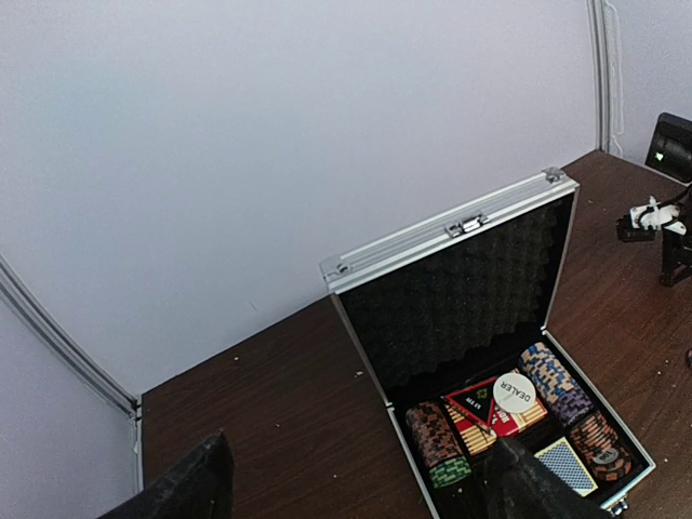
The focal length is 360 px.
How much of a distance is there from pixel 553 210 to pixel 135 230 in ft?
1.627

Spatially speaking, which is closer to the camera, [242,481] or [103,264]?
[242,481]

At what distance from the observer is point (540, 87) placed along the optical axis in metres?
0.596

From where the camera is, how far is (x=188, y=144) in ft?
1.381

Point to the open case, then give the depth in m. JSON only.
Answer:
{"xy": [454, 292], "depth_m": 0.283}

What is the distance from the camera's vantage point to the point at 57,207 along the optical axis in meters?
0.374

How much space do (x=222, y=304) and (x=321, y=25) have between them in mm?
440

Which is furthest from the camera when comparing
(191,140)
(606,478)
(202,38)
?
(191,140)

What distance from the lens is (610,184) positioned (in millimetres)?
604

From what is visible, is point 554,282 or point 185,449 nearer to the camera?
point 554,282

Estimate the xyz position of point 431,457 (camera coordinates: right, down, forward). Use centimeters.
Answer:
(7.3, 17.8, 31.0)

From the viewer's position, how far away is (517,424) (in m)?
0.320

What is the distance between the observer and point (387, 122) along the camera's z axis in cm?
52.0

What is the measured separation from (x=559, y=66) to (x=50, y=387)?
3.515 ft

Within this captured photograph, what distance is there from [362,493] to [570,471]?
0.212m

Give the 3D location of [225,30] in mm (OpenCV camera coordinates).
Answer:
(-162, -298, 366)

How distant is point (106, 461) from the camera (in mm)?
423

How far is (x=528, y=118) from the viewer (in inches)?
24.44
